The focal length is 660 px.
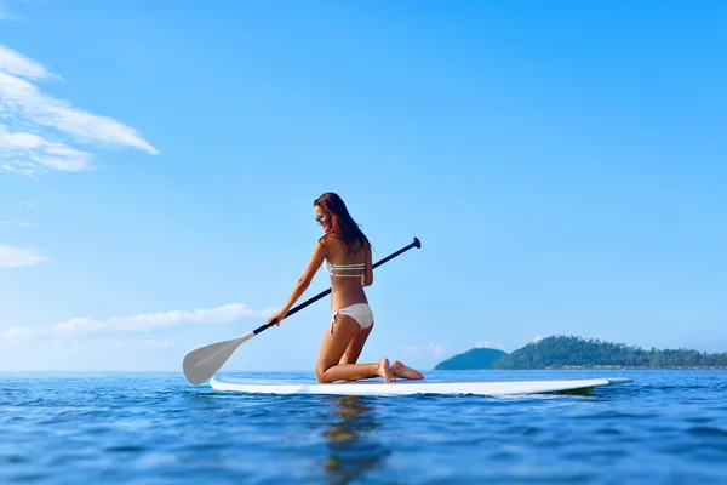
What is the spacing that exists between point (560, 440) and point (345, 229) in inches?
174

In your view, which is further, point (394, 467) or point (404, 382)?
point (404, 382)

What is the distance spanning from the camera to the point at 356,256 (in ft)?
27.5

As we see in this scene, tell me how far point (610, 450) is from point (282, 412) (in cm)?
319

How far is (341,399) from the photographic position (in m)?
7.40

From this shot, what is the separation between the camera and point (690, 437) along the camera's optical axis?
452cm

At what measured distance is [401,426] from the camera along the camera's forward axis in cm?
500

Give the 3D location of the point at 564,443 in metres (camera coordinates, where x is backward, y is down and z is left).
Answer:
(-4.21, 1.29, -1.29)

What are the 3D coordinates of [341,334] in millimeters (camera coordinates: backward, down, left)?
(-8359, 1167, 286)

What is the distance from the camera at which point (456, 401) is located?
272 inches

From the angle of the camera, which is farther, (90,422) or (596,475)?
(90,422)

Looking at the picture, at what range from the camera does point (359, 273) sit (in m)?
8.49

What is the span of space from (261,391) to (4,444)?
4.47 meters

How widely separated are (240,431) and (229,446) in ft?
2.42

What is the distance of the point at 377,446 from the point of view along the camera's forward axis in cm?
406

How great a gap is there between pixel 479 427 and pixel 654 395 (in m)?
4.28

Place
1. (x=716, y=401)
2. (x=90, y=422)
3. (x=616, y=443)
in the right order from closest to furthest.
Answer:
(x=616, y=443) < (x=90, y=422) < (x=716, y=401)

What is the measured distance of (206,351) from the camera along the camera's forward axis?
9648 mm

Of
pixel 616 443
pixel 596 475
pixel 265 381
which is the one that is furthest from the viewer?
pixel 265 381

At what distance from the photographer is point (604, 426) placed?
16.3ft

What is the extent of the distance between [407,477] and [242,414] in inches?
129

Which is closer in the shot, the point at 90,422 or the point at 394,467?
the point at 394,467

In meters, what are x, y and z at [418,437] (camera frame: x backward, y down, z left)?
(-4.48, 1.33, -0.38)
